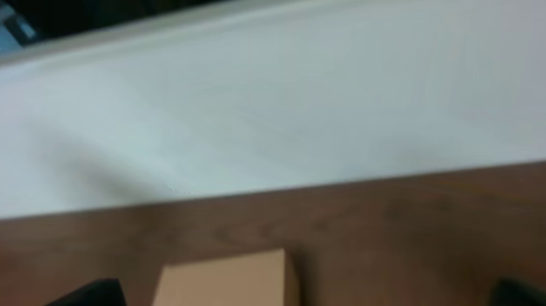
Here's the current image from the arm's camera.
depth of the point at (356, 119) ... 26.1 inches
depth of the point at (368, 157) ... 28.3 inches
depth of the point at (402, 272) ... 23.1 inches
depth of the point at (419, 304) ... 21.3 inches
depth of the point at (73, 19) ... 25.9 inches
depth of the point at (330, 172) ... 29.9 inches
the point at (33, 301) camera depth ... 30.7 inches
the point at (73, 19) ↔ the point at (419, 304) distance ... 28.1 inches
